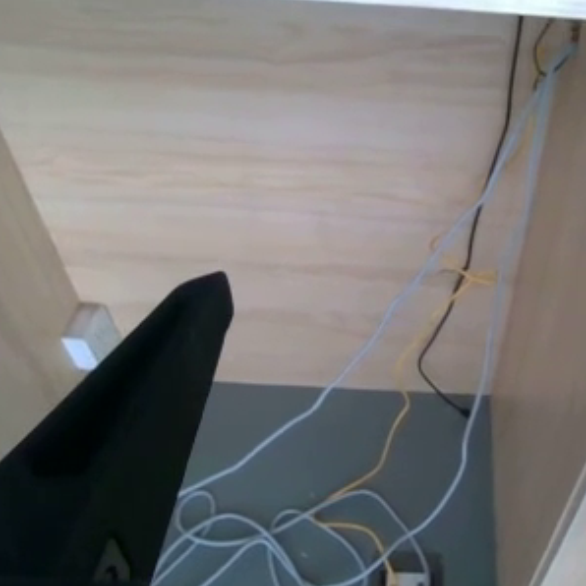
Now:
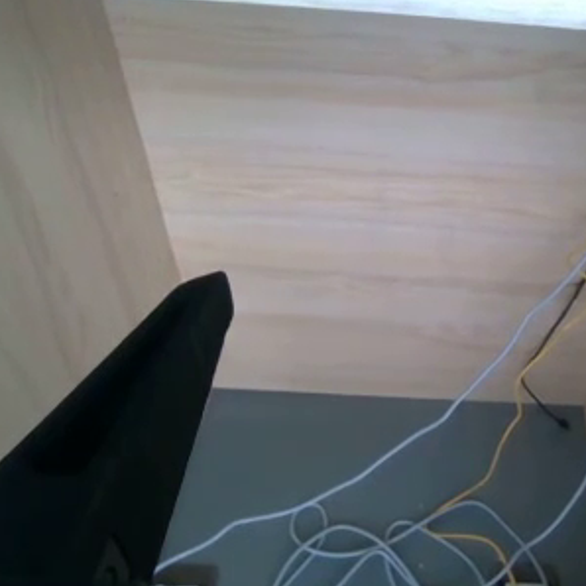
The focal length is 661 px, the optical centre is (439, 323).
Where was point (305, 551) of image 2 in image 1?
[188, 539]
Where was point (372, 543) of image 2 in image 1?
[256, 532]
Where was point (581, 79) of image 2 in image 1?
[425, 59]
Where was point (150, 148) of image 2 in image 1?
[9, 133]
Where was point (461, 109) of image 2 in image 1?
[309, 91]
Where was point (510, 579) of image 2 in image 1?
[387, 568]
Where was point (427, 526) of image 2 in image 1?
[315, 515]
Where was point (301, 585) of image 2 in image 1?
[181, 573]
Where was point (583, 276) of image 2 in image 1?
[461, 262]
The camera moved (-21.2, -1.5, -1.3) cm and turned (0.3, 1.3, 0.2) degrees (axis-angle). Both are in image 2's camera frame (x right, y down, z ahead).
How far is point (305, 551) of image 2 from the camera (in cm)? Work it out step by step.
Match in image 1: (188, 539)
Lens distortion: small
With the camera's turn undone = (188, 539) rotated by (-0.3, -1.3, -0.2) degrees = (171, 546)
Disparity in x = 171 − 305 = -134 px
Pixels from centre = 171 − 439 = -268 px
Depth = (focal length × move right − pixels from centre × move ahead) ÷ disparity = (661 × (-21.2) − (-268) × (-1.3)) ÷ (-134) = (-14013.2 − 348.4) ÷ (-134) = -14361.6 ÷ (-134) = 107.2 cm
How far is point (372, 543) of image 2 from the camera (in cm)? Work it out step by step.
Match in image 1: (256, 532)
Lens distortion: small
With the camera's turn undone = (256, 532) rotated by (-0.3, -1.3, -0.2) degrees = (240, 538)
Disparity in x = 240 − 372 = -132 px
Pixels from centre = 240 − 439 = -199 px
Depth = (focal length × move right − pixels from centre × move ahead) ÷ disparity = (661 × (-21.2) − (-199) × (-1.3)) ÷ (-132) = (-14013.2 − 258.7) ÷ (-132) = -14271.9 ÷ (-132) = 108.1 cm
